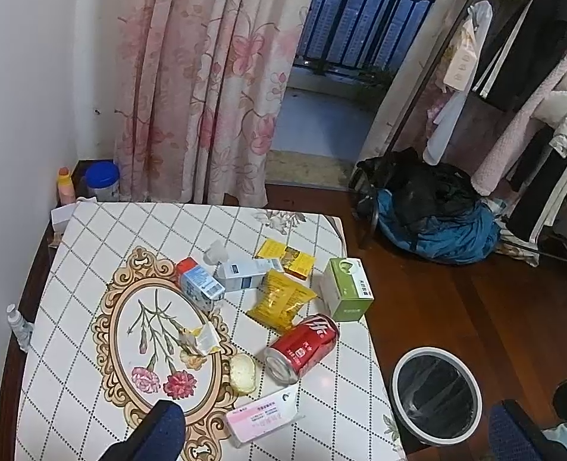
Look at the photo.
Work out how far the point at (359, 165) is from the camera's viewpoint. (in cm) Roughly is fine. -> About 155 cm.
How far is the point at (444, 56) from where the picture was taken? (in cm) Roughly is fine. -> About 109 cm.
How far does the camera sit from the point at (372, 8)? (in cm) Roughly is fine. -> About 235 cm.
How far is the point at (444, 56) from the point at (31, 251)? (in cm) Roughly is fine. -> About 146 cm.
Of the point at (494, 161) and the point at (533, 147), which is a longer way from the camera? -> The point at (533, 147).
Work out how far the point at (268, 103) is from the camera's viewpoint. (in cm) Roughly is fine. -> About 121 cm.
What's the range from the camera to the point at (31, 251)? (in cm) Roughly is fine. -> About 93 cm.
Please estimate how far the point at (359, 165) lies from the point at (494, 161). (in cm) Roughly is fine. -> About 58 cm.
